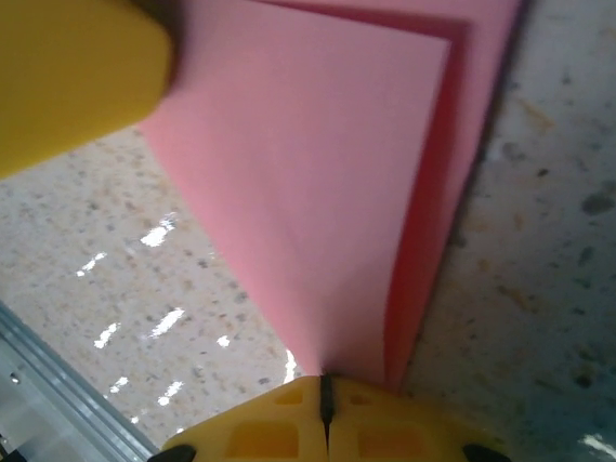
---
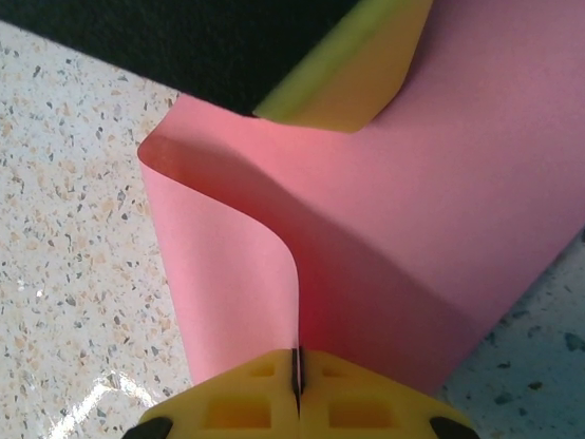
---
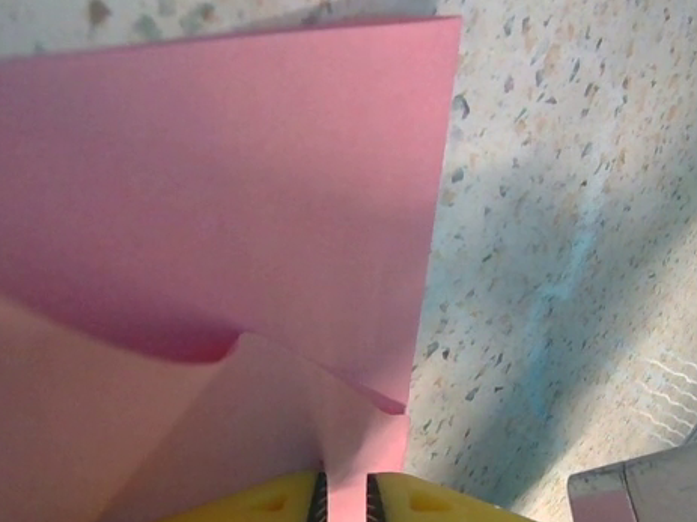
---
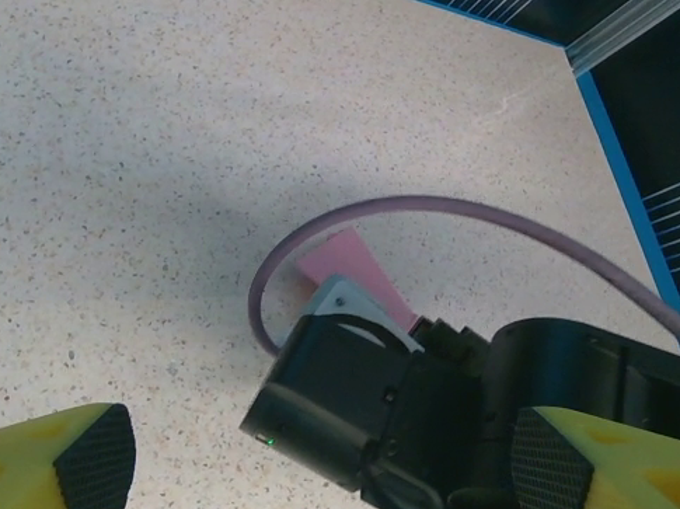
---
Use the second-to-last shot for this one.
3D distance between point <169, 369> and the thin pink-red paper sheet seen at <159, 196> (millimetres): 19
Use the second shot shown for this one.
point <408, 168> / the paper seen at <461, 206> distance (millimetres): 14
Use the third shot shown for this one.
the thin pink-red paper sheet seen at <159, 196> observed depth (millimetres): 54
